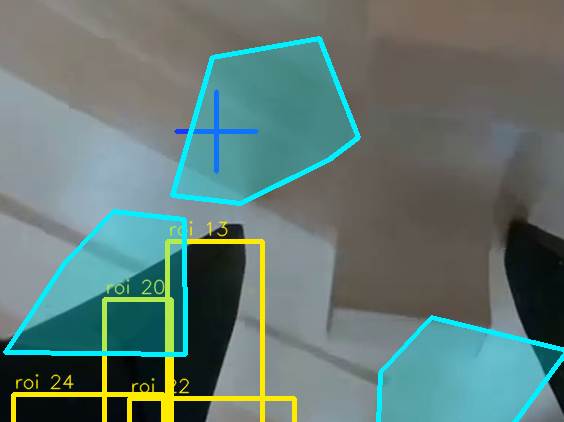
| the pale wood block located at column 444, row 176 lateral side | right |
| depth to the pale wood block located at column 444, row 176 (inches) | 4 |
